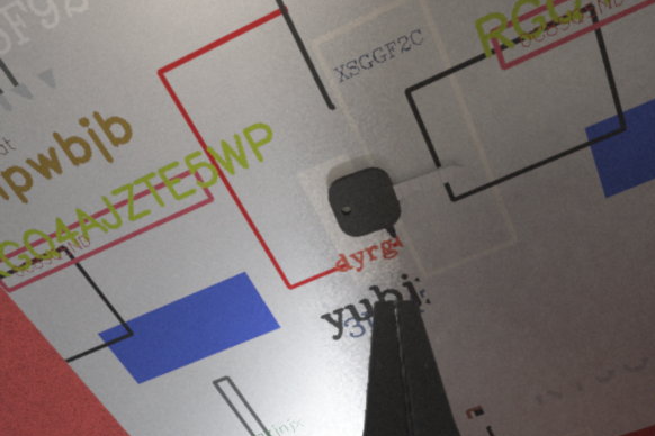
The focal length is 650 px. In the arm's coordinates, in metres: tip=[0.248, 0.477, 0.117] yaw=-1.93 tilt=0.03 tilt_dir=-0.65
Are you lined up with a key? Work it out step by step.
Key: pixel (378, 197)
Where the gripper would land: (377, 160)
Gap right in the picture ≈ 0.001 m
Gap up in the picture ≈ -0.015 m
Picture right, in the arm's axes = (cos(yaw), sin(yaw)) = (cos(-1.93), sin(-1.93)) = (-0.352, -0.936)
Picture up, in the arm's axes = (-sin(yaw), cos(yaw)) = (0.936, -0.352)
Move = gap right × picture right + gap up × picture up = 0.001 × (-0.352, -0.936) + (-0.015) × (0.936, -0.352) = (-0.014, 0.004) m
Goal = tip + move = (0.248, 0.477) + (-0.014, 0.004) = (0.234, 0.481) m
Distance to move = √((-0.014)² + 0.004²) = 0.015 m
Lined up (within 0.02 m)? 0.015 < 0.02, so yes
